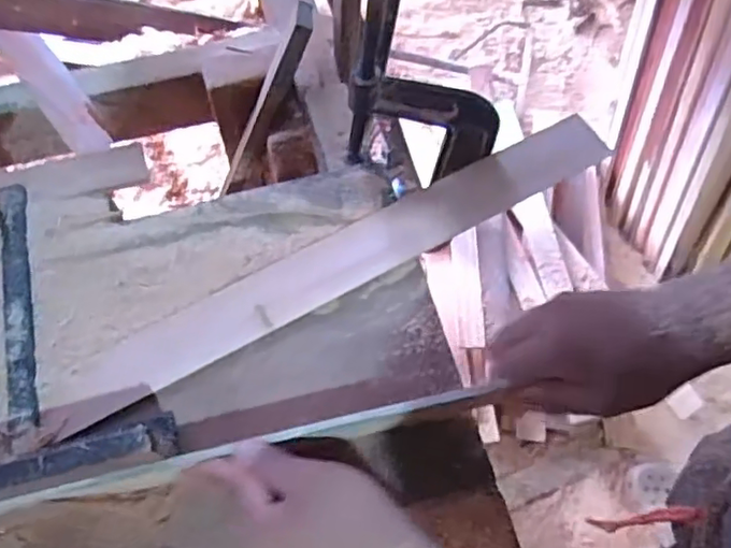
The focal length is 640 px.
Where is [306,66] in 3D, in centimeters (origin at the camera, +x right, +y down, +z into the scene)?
(-6.8, -24.2, 74.5)

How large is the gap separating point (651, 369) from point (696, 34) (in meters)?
0.981

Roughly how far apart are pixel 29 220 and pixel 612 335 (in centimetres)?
49.4

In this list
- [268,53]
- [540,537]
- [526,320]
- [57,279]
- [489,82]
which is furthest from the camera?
[489,82]

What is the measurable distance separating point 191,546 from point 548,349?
29.2cm

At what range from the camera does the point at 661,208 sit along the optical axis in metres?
1.467

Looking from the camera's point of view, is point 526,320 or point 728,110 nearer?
point 526,320

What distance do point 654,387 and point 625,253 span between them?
3.922 feet

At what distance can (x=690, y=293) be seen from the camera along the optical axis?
16.52 inches

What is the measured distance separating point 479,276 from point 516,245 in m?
0.114

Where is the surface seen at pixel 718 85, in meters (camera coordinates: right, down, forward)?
(0.655, -0.351, 1.249)

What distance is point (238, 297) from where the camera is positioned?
1.759 feet

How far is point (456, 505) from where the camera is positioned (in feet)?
1.583

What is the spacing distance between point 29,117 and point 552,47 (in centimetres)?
143.7

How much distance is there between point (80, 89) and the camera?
2.472ft

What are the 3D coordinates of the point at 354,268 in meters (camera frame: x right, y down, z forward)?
(-0.010, -0.005, 0.559)

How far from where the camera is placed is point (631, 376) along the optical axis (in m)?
0.436

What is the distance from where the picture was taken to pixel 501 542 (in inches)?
18.65

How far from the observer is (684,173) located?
1.403 meters

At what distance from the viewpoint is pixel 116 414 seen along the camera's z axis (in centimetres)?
50.0

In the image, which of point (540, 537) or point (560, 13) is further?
point (560, 13)

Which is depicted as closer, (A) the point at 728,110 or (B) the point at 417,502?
(B) the point at 417,502

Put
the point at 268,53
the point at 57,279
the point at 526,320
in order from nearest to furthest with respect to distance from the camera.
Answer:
the point at 526,320
the point at 57,279
the point at 268,53
